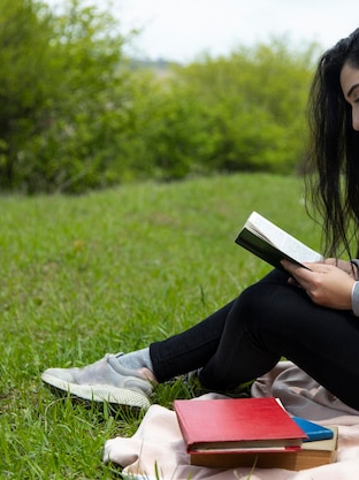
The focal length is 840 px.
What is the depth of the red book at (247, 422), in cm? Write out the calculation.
Edge pixels: (179, 427), (298, 425)
Real size ≈ 34.2 cm
Apparent size = √((298 − 179)² + (427 − 425)²) = 119 px
Distance = focal length × real size ÷ apparent size = 840 × 34.2 ÷ 119 = 241.4 cm
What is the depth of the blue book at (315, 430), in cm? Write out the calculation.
Edge pixels: (292, 419), (333, 434)
Real size ≈ 12.8 cm
Apparent size = √((333 − 292)² + (434 − 419)²) = 44 px
Distance = focal length × real size ÷ apparent size = 840 × 12.8 ÷ 44 = 244.4 cm
